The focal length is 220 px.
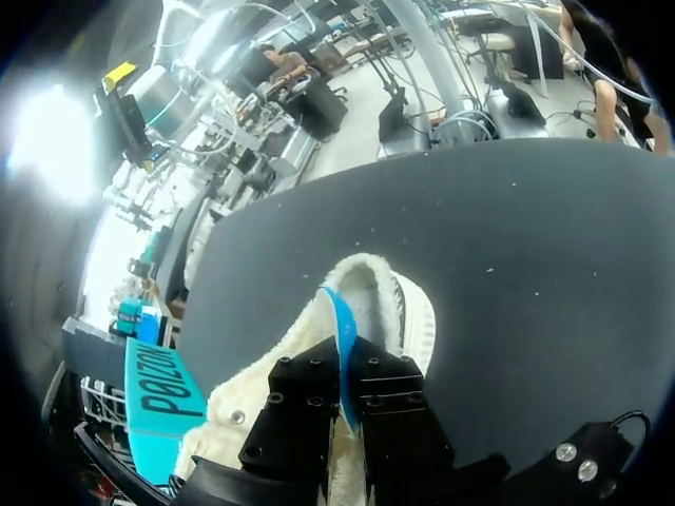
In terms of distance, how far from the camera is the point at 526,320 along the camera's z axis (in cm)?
10.2

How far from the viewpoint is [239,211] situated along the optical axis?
0.458m

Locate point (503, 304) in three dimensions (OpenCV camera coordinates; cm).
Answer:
(10.4, 2.9, 11.6)

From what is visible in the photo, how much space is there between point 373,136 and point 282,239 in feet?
5.231

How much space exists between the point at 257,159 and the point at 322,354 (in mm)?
2349

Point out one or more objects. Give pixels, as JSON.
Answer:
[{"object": "blue insole", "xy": [338, 317]}]

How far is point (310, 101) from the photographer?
1.620 meters

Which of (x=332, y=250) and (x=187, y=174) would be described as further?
(x=187, y=174)

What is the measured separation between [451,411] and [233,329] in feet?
0.971

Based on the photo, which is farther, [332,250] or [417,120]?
[417,120]

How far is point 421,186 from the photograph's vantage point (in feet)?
0.629

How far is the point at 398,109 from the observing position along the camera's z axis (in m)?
0.832

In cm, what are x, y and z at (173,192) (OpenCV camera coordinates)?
(-323.1, -128.4, 317.3)

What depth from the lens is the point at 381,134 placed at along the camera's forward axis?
844 millimetres

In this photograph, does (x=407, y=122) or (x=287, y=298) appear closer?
(x=287, y=298)

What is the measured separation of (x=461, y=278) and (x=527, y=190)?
0.312ft

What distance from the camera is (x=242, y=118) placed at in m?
1.777

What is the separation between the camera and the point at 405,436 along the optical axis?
5.1 centimetres
